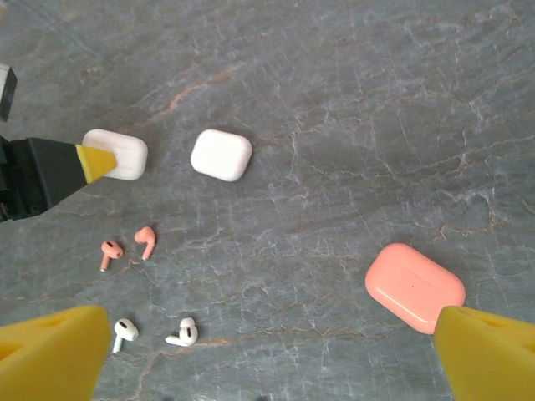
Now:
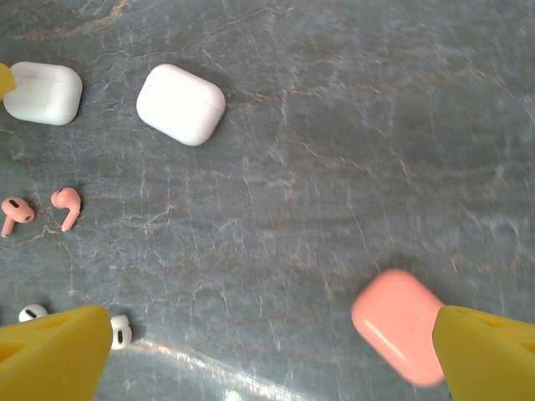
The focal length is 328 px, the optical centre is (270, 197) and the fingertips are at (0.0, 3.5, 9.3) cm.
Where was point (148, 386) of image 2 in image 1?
[213, 375]
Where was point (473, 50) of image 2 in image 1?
[424, 78]
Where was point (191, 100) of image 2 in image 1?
[228, 149]
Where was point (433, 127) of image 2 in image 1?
[405, 136]
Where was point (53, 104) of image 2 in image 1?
[126, 165]
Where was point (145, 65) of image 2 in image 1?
[194, 134]
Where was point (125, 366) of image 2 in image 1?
[194, 361]
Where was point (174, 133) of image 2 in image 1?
[218, 174]
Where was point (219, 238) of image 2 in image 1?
[257, 246]
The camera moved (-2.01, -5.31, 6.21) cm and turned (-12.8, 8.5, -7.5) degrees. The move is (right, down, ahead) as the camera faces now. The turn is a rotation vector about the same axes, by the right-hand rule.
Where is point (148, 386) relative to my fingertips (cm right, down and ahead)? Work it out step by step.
Match in image 1: (213, 375)
Lens distortion: small
Without the rotation = (213, 375) rotated by (12.8, -8.5, 7.5) degrees = (151, 283)
Parallax in y = 283 - 386 = -103 px
Pixels from centre = 283 - 197 = 86 px
Depth = (focal length · move down - pixels from centre · move ahead) / parallax = (328 · (-5.31) - 86 · 6.21) / (-103) = (-1741.68 - 534.06) / (-103) = -2275.74 / (-103) = 22.1 cm
Right of the camera ≈ -8.3 cm
Down from the camera ≈ 12.9 cm
From the fingertips = (right, down, depth) - fingertips = (-8.3, 12.9, 22.1) - (0.0, 3.5, 9.3) = (-8.3, 9.4, 12.8) cm
Between the fingers? no
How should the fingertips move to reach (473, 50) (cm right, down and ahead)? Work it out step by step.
Match in image 1: (424, 78)
Lens distortion: small
Without the rotation = (424, 78) rotated by (12.8, -8.5, 7.5) degrees = (400, 17)
Parallax in x = 400 - 473 = -73 px
Pixels from centre = 400 - 270 = 130 px
Depth = (focal length · move right - pixels from centre · move ahead) / parallax = (328 · (-2.01) - 130 · 6.21) / (-73) = (-659.28 - 807.3) / (-73) = -1466.58 / (-73) = 20.1 cm
Right of the camera ≈ 12.6 cm
Down from the camera ≈ -9.2 cm
From the fingertips = (right, down, depth) - fingertips = (12.6, -9.2, 20.1) - (0.0, 3.5, 9.3) = (12.6, -12.7, 10.8) cm
Between the fingers? no
